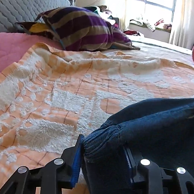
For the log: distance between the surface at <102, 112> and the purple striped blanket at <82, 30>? 42.2 cm or so.
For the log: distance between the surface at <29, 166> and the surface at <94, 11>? 185.7 cm or so.
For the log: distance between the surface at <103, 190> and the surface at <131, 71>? 40.6 cm or so.
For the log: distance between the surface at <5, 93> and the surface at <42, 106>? 10.0 cm or so.
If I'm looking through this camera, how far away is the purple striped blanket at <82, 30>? Around 50.0 cm.
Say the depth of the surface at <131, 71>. 43.7 cm.
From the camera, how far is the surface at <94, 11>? The surface at <94, 11> sits about 144.7 cm away.
